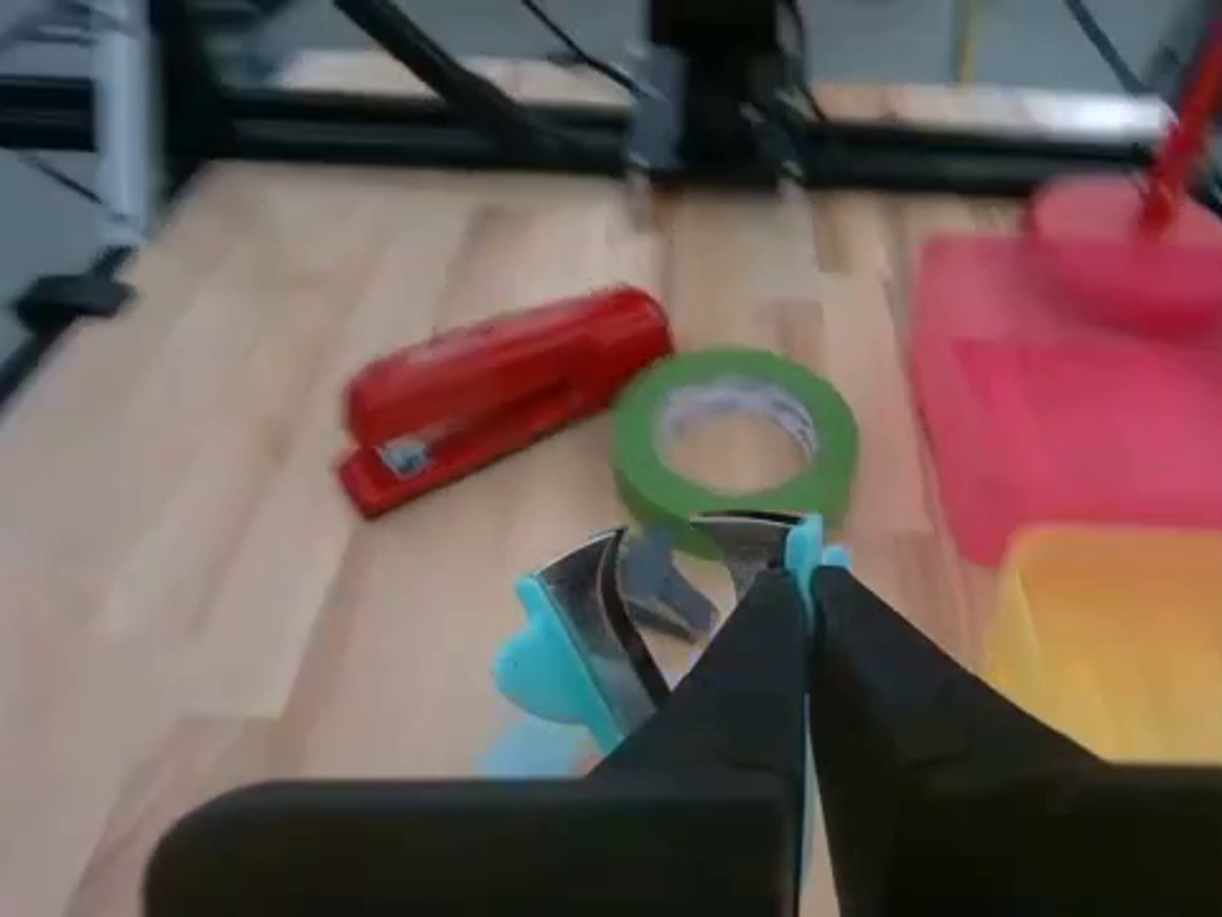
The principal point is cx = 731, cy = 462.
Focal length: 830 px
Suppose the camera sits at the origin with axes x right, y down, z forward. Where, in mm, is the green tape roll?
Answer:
(-8, -42, 428)
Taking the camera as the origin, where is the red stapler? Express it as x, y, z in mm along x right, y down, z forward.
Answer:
(-113, -34, 384)
